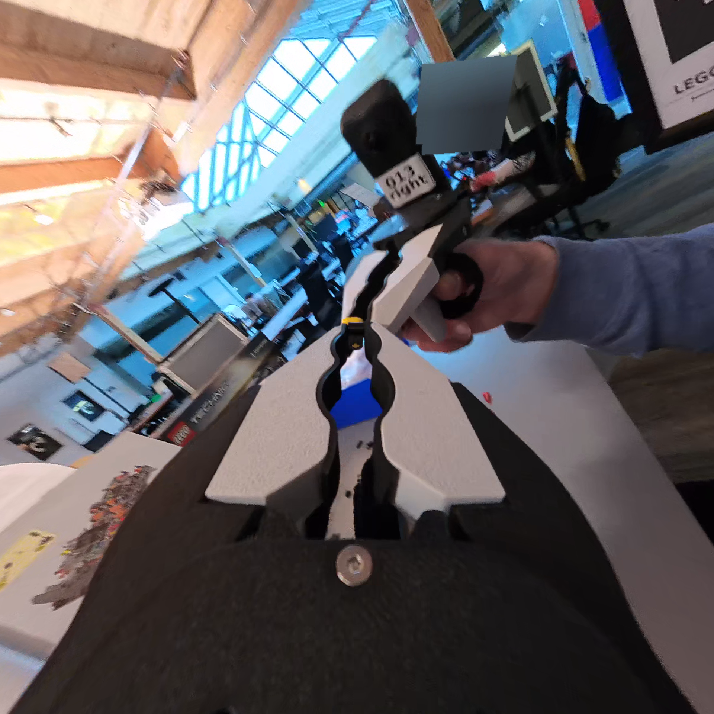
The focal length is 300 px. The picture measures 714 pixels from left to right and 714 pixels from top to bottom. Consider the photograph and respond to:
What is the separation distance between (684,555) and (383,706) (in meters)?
0.331

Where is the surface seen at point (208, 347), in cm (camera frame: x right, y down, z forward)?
(-47.2, -3.0, 95.2)

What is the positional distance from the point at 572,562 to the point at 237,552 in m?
0.059

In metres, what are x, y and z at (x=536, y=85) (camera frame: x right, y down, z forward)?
(0.767, -1.157, 1.278)

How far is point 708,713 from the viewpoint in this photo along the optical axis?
0.579 ft

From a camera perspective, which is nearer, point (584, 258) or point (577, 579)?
point (577, 579)

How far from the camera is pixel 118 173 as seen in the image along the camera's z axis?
3.842 metres

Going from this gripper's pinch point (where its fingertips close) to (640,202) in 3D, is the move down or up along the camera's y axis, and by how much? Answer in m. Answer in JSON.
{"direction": "up", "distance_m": 1.015}

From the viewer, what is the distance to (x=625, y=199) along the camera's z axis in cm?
213.2

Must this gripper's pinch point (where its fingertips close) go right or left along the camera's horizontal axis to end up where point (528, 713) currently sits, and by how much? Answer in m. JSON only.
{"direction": "right", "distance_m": 0.021}

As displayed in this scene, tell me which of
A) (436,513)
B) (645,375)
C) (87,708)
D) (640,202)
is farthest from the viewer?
(640,202)

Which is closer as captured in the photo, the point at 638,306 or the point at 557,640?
the point at 557,640

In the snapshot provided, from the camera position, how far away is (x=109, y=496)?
1.299 feet

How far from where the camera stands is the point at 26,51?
2265mm

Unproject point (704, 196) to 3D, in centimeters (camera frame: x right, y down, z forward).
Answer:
(191.5, -88.4, 165.1)

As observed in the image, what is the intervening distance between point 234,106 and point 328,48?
8.369 feet

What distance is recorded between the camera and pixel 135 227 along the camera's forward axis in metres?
4.615

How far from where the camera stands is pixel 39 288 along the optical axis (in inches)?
188.54

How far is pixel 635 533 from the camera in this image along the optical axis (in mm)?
254

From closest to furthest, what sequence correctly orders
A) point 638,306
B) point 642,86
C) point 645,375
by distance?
point 638,306 < point 642,86 < point 645,375

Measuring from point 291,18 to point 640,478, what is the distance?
4649mm

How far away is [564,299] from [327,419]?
9.95 inches

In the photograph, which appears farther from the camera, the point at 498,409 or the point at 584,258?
the point at 498,409

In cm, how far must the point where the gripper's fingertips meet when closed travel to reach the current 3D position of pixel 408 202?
15.4

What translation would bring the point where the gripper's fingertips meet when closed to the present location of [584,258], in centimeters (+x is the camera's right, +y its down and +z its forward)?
(18.5, -6.4, 9.2)

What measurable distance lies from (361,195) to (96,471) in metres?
2.156

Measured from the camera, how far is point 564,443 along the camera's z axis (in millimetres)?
348
